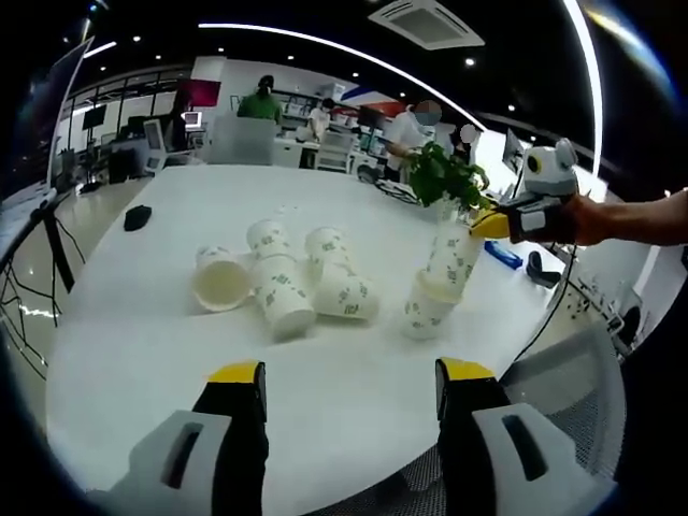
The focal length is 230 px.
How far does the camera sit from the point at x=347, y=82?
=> In this image, the depth of the point at x=347, y=82 is roughly 4016 millimeters.
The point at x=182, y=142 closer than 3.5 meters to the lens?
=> yes
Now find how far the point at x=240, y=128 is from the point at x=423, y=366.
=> The straight-line distance between the point at x=423, y=366 and the point at x=240, y=128 is 1613 millimeters.
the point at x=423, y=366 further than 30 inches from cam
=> no
